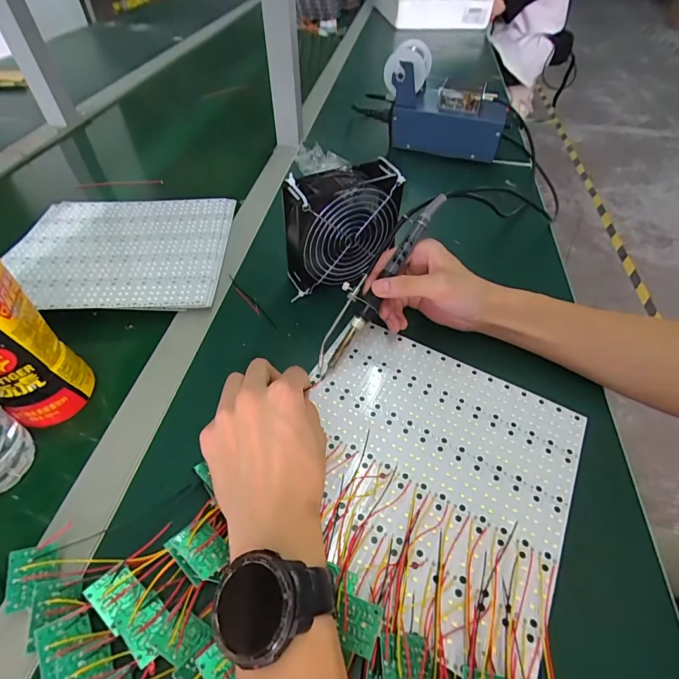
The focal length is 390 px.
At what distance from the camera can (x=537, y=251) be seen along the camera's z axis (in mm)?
636

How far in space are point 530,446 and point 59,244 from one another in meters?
0.57

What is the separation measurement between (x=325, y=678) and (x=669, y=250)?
8.222 feet

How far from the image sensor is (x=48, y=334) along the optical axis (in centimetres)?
32.1

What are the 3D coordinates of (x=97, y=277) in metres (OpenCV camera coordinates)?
(-0.272, -0.070, 0.443)

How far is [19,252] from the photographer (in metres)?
0.47

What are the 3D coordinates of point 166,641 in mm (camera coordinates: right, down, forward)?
(-102, 178, 232)

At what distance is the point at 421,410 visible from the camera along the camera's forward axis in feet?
1.17

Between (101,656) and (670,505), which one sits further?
(670,505)

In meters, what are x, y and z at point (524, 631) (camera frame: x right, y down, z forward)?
(0.120, 0.188, 0.254)

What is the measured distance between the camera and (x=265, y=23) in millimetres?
563

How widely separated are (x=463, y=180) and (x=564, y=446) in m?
0.49

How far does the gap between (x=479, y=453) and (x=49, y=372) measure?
359 mm

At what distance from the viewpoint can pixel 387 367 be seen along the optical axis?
0.39m

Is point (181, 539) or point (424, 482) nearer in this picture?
point (181, 539)

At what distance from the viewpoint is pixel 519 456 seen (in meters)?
0.33

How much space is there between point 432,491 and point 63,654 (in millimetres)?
254

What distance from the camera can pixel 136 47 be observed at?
134.7 cm

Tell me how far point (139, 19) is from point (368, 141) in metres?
1.10

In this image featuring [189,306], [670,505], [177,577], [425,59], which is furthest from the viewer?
[670,505]

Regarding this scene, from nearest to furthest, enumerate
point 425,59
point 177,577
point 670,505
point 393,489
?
point 177,577
point 393,489
point 425,59
point 670,505

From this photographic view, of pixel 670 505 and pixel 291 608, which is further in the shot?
pixel 670 505

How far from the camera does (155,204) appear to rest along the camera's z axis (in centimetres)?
55.4
